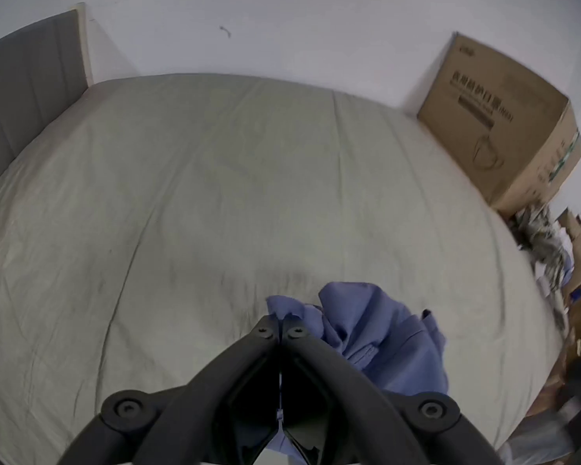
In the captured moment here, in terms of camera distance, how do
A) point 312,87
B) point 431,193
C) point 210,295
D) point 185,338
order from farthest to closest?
1. point 312,87
2. point 431,193
3. point 210,295
4. point 185,338

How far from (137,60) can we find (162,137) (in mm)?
594

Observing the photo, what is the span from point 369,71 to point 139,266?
0.99 metres

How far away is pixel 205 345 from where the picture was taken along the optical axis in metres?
0.20

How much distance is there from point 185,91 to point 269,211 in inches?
20.18

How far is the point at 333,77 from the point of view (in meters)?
0.73

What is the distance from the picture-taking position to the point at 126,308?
19.4 cm

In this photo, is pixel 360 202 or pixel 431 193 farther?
pixel 431 193

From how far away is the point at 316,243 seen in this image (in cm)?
30.5

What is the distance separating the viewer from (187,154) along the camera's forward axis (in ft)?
1.16

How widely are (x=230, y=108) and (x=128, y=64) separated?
58.7cm

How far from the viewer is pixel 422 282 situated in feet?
1.01

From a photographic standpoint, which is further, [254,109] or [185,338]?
[254,109]

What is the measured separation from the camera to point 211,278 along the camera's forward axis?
0.24 meters

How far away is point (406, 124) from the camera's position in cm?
73.4

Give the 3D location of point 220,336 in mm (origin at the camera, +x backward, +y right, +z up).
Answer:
(-209, -72, -110)

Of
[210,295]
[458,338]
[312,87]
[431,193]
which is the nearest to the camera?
[210,295]

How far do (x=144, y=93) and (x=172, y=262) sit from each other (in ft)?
1.94

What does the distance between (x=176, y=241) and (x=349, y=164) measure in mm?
358

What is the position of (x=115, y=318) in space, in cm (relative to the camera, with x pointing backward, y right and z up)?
(-18.3, -19.0, -9.9)

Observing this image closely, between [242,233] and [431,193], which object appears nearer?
[242,233]

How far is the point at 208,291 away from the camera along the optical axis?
9.16 inches

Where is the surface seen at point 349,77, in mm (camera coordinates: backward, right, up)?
(-736, 247, 620)
